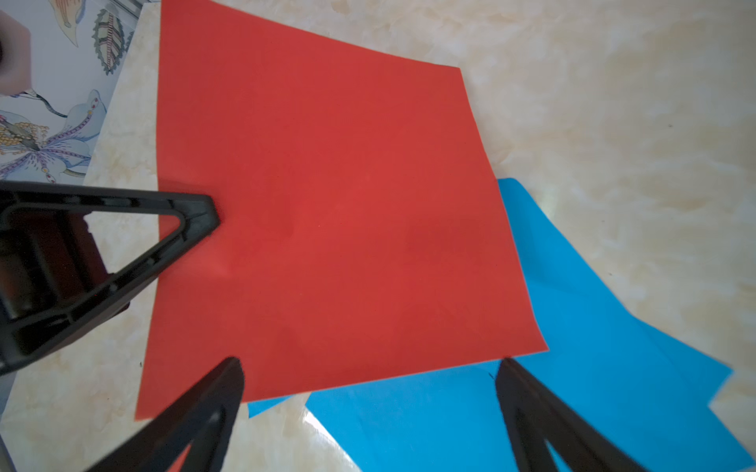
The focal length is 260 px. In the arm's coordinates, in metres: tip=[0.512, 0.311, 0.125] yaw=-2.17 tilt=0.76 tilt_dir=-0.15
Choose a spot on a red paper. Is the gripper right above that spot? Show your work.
Red paper: pixel (352, 277)
Where the gripper would land: (426, 335)
Error right in the picture ~ -0.024 m
Error up in the picture ~ 0.036 m
Picture right, in the arm's axes = (cos(yaw), sin(yaw)) = (cos(-2.17), sin(-2.17)) = (-0.564, -0.826)
Picture up, in the arm's axes = (-sin(yaw), cos(yaw)) = (0.826, -0.564)
Move = error right * picture right + error up * picture up = -0.024 * (-0.564, -0.826) + 0.036 * (0.826, -0.564) = (0.043, 0.000) m
New position = tip + move = (0.512, 0.311) + (0.043, 0.000) = (0.555, 0.311) m
Length of the move = sqrt(0.043**2 + 0.000**2) = 0.043 m
Lined up (within 0.02 m)? 0.043 >= 0.02, so no
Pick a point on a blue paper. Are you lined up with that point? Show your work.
Blue paper: pixel (423, 421)
Where the gripper would land: (426, 335)
Error right in the picture ~ -0.004 m
Error up in the picture ~ -0.052 m
Picture right, in the arm's axes = (cos(yaw), sin(yaw)) = (cos(-2.17), sin(-2.17)) = (-0.564, -0.826)
Picture up, in the arm's axes = (-sin(yaw), cos(yaw)) = (0.826, -0.564)
Move = error right * picture right + error up * picture up = -0.004 * (-0.564, -0.826) + (-0.052) * (0.826, -0.564) = (-0.041, 0.033) m
New position = tip + move = (0.512, 0.311) + (-0.041, 0.033) = (0.471, 0.344) m
Length of the move = sqrt((-0.041)**2 + 0.033**2) = 0.053 m
Lined up (within 0.02 m)? 0.053 >= 0.02, so no
